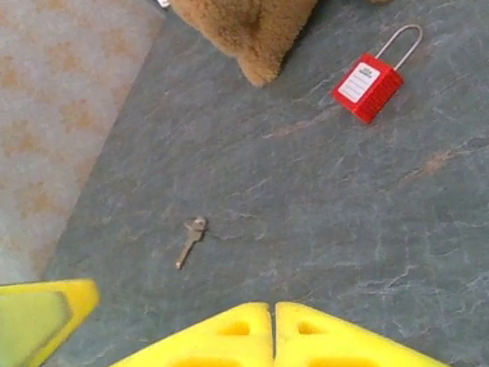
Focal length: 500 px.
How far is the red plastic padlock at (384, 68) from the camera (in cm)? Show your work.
True span ≈ 3.9 cm
Edge pixels: (366, 53), (403, 84)
Span in pixels = sqrt((403 - 366)^2 + (84 - 53)^2) = 48 px
Depth = focal length * true span / span in pixels = 500 * 3.9 / 48 = 40.6 cm
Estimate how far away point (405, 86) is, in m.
0.39
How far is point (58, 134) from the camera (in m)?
0.77
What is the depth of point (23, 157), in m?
0.73
